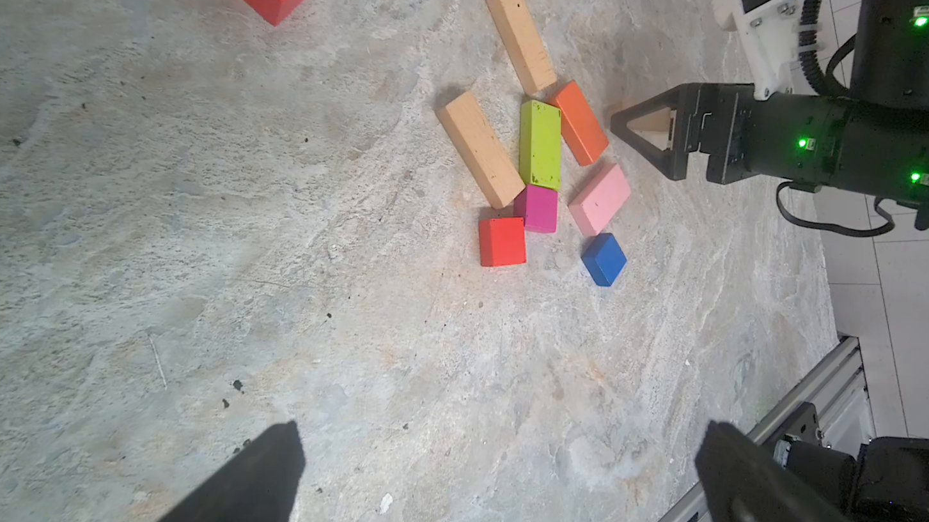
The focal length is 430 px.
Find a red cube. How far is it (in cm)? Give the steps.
Pixel: (503, 234)
Edges: (500, 218), (504, 265)
Size in pixels = sqrt((504 - 500)^2 + (265 - 218)^2) = 47 px
Real size: about 3.0 cm
Depth = focal length * real size / size in pixels = 430 * 3.0 / 47 = 27.4 cm
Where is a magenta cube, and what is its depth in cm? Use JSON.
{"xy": [537, 199], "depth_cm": 31.2}
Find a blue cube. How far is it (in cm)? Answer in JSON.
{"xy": [601, 258], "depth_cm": 34.6}
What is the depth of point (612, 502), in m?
0.342
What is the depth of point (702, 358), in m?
0.437
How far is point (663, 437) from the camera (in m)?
0.387
